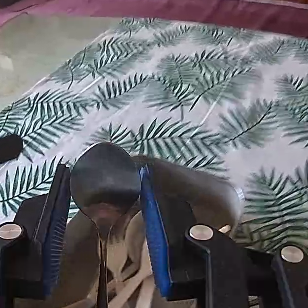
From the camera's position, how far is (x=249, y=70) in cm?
47.2

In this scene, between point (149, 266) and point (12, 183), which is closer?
point (149, 266)

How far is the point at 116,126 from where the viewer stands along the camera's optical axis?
1.325 feet

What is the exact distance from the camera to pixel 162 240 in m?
0.09

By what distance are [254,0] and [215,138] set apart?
2.879 ft

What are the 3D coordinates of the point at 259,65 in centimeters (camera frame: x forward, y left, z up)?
(47.9, -18.2, 14.2)

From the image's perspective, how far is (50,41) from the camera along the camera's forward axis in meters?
0.64

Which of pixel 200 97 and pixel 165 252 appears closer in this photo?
pixel 165 252

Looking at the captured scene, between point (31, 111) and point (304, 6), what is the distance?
40.10 inches

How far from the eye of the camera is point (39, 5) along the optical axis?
1268 mm

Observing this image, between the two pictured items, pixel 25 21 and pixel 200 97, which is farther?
pixel 25 21

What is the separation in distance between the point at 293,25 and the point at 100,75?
68.0cm

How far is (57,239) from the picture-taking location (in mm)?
89

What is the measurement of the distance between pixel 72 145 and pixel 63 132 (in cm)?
3.0

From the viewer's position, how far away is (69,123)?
416 mm

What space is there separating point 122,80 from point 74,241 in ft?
0.97

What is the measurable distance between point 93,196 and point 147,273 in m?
0.14

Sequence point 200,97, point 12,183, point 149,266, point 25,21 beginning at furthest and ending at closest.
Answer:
point 25,21, point 200,97, point 12,183, point 149,266

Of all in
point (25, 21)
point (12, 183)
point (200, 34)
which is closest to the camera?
point (12, 183)

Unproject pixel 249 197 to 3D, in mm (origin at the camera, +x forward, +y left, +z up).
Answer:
(305, -101, -47)

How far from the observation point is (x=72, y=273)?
0.842 feet

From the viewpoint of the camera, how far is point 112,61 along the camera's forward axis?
532mm

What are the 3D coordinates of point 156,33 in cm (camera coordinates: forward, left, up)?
(60.3, -0.9, 25.1)
